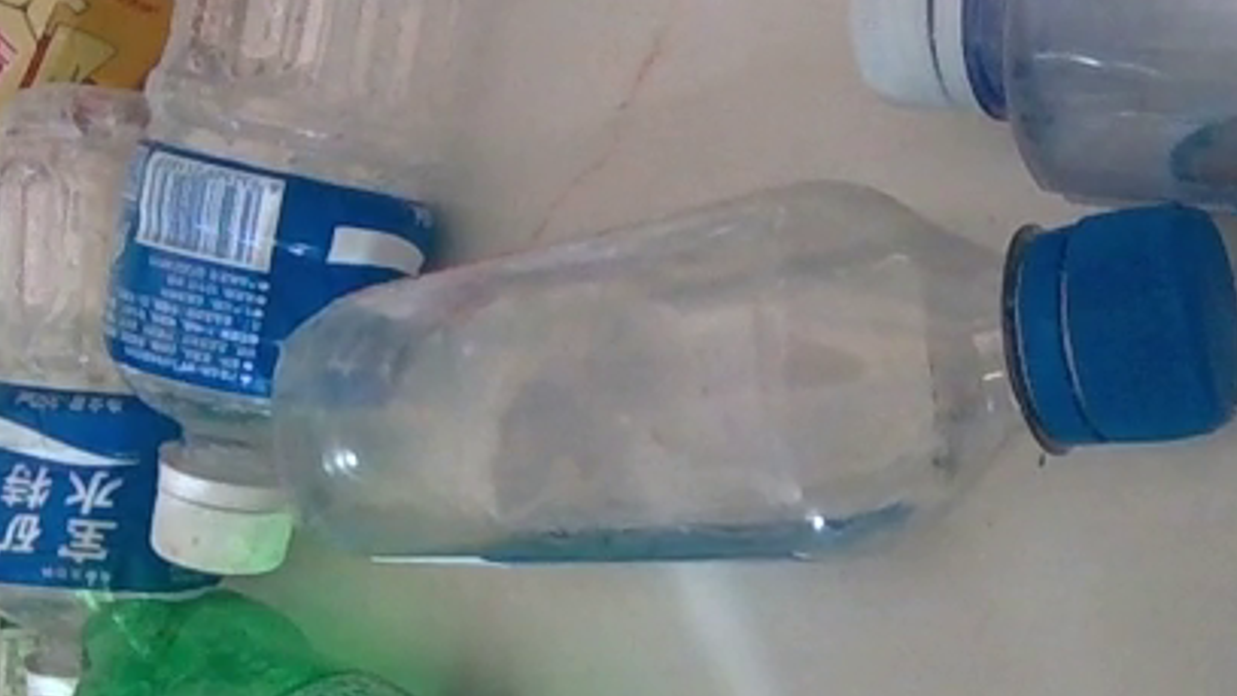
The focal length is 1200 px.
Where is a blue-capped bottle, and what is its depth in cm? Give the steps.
Position in the image: (779, 372)
Opposite edges: (715, 206), (803, 557)
Size in pixels = sqrt((803 - 715)^2 + (557 - 206)^2) = 362 px
Physical size ≈ 5.1 cm
Depth = focal length * physical size / size in pixels = 1200 * 5.1 / 362 = 16.9 cm
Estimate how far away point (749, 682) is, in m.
0.221
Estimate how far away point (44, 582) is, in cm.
27.2
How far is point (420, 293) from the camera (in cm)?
20.1
